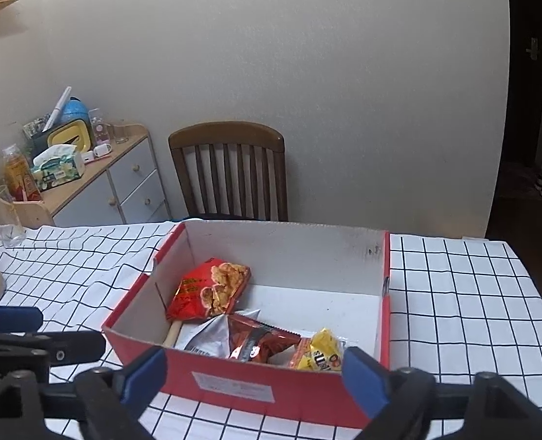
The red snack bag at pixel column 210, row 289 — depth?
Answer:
Roughly 44.9 centimetres
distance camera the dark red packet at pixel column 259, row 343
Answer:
Roughly 36.6 centimetres
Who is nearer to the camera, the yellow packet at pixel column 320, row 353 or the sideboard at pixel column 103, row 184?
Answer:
The yellow packet
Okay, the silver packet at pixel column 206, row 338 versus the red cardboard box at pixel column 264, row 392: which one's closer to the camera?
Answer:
The red cardboard box
